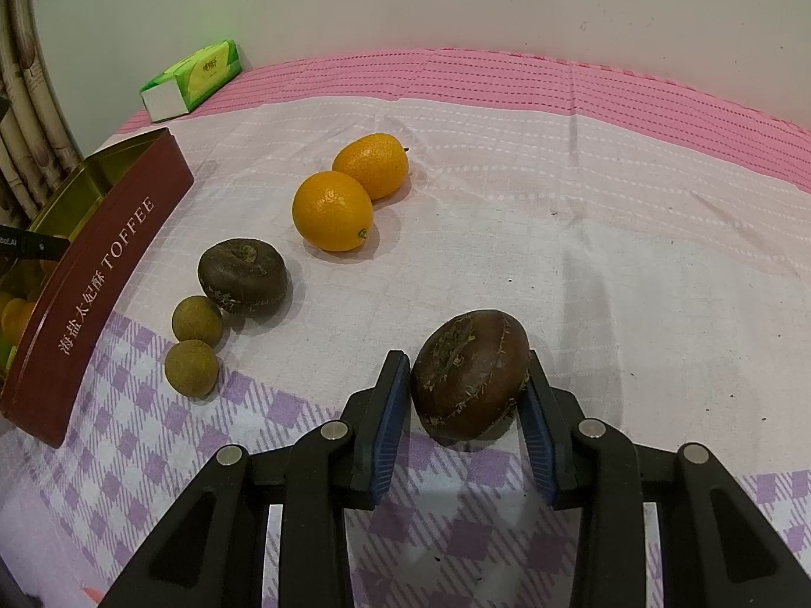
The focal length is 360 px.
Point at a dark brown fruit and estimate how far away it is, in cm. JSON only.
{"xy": [469, 368], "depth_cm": 9.5}
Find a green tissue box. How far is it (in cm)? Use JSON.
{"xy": [175, 92], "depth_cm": 30.2}
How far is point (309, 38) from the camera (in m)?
0.367
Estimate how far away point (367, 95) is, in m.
0.283
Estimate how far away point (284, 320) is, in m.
0.140
